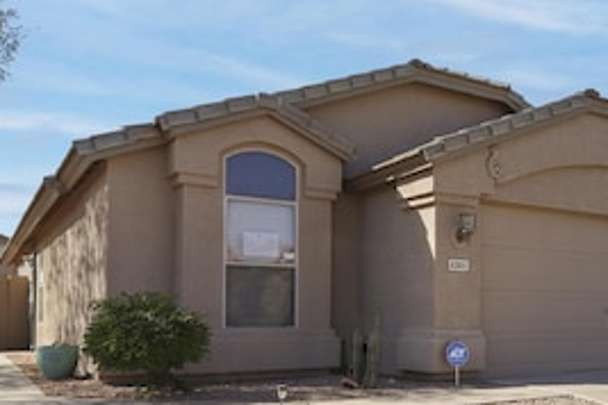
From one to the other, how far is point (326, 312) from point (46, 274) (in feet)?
27.3

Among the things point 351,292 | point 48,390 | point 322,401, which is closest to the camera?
point 322,401

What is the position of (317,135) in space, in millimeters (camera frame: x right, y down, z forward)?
(234, -935, 11286)

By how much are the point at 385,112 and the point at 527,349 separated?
15.3ft

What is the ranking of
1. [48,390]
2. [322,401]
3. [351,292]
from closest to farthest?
1. [322,401]
2. [48,390]
3. [351,292]

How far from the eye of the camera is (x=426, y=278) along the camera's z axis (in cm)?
1023

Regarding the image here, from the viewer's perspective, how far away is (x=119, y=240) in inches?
425

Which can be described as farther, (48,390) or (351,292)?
(351,292)

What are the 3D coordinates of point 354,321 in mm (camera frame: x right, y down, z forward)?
(780, 1857, 11885)

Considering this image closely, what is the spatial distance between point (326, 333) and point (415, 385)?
1.83 metres

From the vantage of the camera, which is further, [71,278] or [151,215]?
[71,278]

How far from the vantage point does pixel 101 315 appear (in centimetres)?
965

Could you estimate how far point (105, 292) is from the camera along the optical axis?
421 inches

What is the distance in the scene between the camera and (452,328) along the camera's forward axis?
10044 millimetres

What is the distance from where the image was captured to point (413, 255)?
10.6 meters

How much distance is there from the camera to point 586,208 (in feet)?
37.7

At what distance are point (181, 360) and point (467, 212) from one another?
420 centimetres

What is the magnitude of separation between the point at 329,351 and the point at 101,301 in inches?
124

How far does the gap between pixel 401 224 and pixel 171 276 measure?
10.7 ft

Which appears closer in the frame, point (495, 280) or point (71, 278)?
point (495, 280)

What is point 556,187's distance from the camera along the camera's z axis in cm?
1132

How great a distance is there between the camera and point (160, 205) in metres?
11.0

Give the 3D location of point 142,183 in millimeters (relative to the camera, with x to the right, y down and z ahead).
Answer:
(-2100, -217, 10976)
